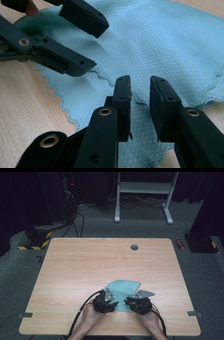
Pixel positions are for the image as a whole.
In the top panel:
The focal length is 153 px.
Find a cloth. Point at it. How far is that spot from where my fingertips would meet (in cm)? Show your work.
Where the fingertips would meet: pixel (139, 92), depth ≈ 11.2 cm
Cloth: pixel (175, 42), depth ≈ 13.0 cm
Ahead = object depth - fingertip depth = 13.0 - 11.2 = 1.8 cm
Right of the fingertips ≈ 3.2 cm
Down from the fingertips ≈ -4.2 cm
Distance = sqrt(ahead^2 + right^2 + down^2) = sqrt(1.8^2 + 3.2^2 + (-4.2)^2) = 5.6 cm
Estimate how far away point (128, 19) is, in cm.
15.6
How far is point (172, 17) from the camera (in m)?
0.145
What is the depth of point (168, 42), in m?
0.130
